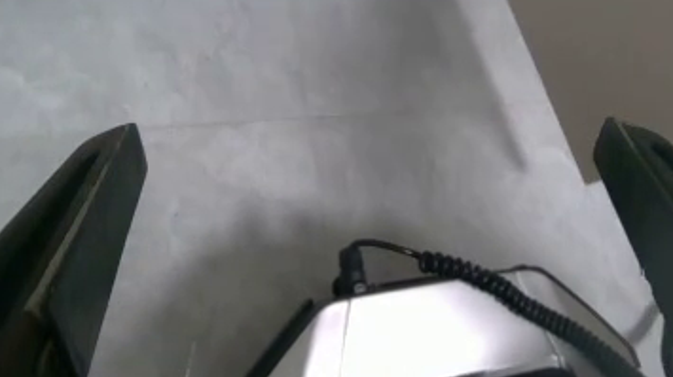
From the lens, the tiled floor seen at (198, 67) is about 84.6 centimeters away.
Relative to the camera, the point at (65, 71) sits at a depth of 80.0 centimeters.
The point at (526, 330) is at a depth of 60.4 centimeters.
